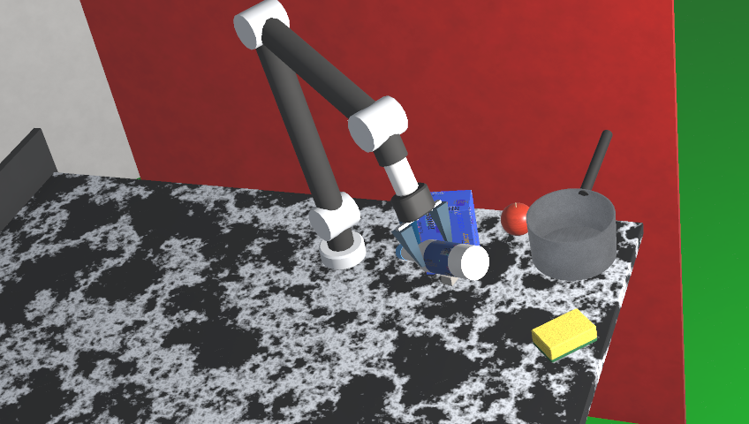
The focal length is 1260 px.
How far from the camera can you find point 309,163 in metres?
2.443

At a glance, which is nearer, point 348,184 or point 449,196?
point 449,196

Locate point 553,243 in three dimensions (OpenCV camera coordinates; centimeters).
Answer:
(33.5, 5.9, 236.0)

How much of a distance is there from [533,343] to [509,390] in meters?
0.122

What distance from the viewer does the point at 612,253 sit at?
241.2 cm

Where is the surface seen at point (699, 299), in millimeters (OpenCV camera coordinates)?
(947, 256, 3676)

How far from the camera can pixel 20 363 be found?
2.484 meters

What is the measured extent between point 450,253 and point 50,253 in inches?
40.10

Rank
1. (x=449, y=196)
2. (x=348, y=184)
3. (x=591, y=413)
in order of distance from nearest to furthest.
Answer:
1. (x=449, y=196)
2. (x=348, y=184)
3. (x=591, y=413)

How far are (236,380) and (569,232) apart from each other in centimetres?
72.1

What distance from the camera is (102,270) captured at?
8.803 feet

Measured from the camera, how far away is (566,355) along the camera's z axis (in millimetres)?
2246

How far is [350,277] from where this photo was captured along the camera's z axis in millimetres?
2525

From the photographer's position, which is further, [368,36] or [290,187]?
[290,187]

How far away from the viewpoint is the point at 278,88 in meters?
2.376

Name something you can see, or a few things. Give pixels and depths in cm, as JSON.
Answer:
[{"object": "pot", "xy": [574, 224], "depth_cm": 252.6}]

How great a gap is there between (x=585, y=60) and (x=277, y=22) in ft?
2.437

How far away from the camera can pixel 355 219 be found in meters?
2.514
